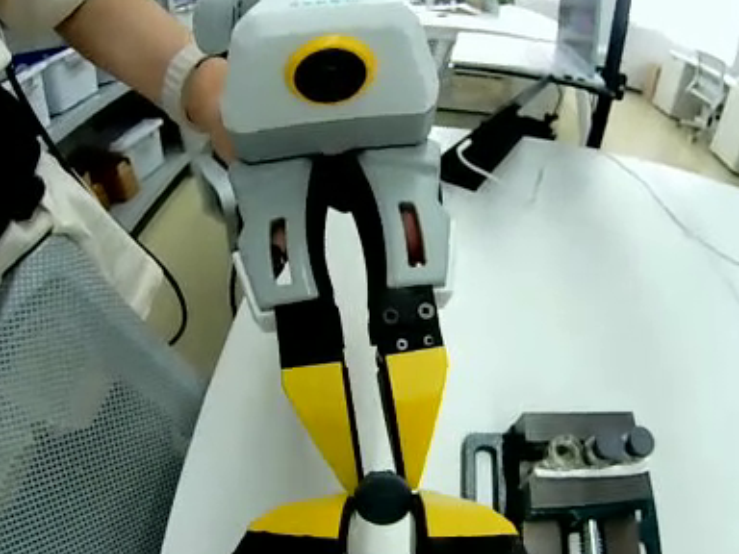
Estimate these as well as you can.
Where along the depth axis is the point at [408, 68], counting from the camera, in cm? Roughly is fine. 12 centimetres
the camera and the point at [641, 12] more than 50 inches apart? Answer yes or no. yes
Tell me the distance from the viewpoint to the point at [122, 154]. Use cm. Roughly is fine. 163 centimetres
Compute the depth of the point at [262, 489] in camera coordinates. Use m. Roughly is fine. 0.23 metres
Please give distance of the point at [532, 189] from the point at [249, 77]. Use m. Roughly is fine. 0.45 metres
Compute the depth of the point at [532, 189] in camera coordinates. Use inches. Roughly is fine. 19 inches
